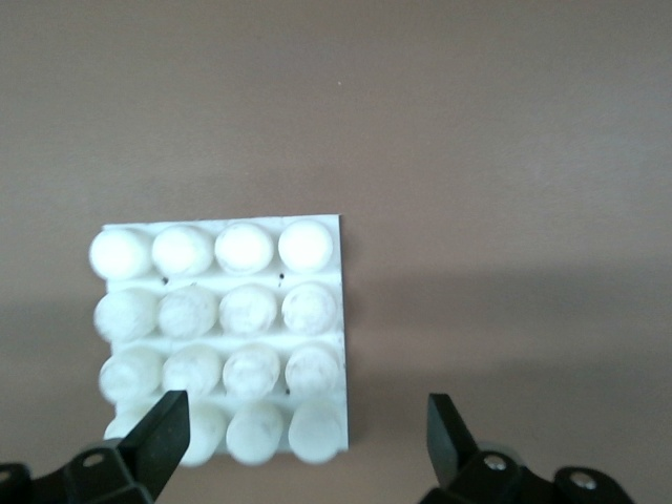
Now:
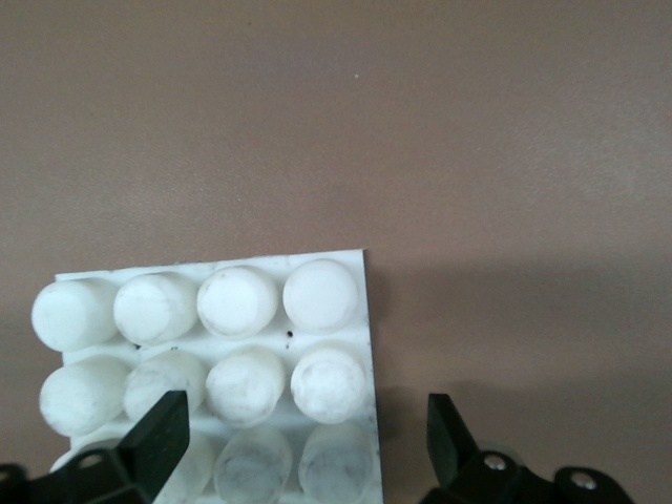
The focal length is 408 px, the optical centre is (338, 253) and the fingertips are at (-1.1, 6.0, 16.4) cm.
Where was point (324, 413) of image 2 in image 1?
[305, 329]
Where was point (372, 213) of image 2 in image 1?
[347, 188]
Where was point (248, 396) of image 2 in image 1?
[250, 316]
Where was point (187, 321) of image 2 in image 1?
[206, 261]
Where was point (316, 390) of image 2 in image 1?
[300, 312]
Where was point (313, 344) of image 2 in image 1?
[299, 283]
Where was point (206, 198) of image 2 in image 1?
[221, 171]
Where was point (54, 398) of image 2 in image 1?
[106, 313]
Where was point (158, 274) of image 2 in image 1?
[184, 226]
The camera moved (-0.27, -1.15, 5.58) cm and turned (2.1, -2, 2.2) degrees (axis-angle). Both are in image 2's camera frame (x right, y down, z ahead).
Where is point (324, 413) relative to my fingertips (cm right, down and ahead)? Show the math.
In image 1: (305, 329)
Lens distortion: small
Without the rotation = (305, 329) rotated by (-2.1, 2, -2.2) degrees = (322, 345)
Shift in y = 345 − 413 = -68 px
Pixels from centre = 345 − 253 = 92 px
Depth = (focal length × move down − pixels from centre × move ahead) / shift = (408 × (-1.15) − 92 × 5.58) / (-68) = (-469.2 − 513.36) / (-68) = -982.56 / (-68) = 14.4 cm
Right of the camera = (x − centre x) × depth / focal length = (324 − 338) × 14.4 / 408 = -0.5 cm
Down from the camera = (y − centre y) × depth / focal length = (413 − 253) × 14.4 / 408 = 5.6 cm
From the fingertips = (right, down, depth) − fingertips = (-0.5, 5.6, 14.4) − (-1.1, 6.0, 16.4) = (0.6, -0.4, -2.0) cm
Between the fingers? yes
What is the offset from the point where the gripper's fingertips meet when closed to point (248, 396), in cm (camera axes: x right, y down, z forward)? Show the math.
In image 1: (250, 316)
Lens distortion: small
Without the rotation = (250, 316) rotated by (-2.1, 2, -2.2) degrees = (267, 334)
Shift in y = 334 − 396 = -62 px
Pixels from centre = 334 − 253 = 81 px
Depth = (focal length × move down − pixels from centre × move ahead) / shift = (408 × (-1.15) − 81 × 5.58) / (-62) = (-469.2 − 451.98) / (-62) = -921.18 / (-62) = 14.9 cm
Right of the camera = (x − centre x) × depth / focal length = (248 − 338) × 14.9 / 408 = -3.3 cm
Down from the camera = (y − centre y) × depth / focal length = (396 − 253) × 14.9 / 408 = 5.2 cm
From the fingertips = (right, down, depth) − fingertips = (-3.3, 5.2, 14.9) − (-1.1, 6.0, 16.4) = (-2.2, -0.8, -1.5) cm
Between the fingers? maybe
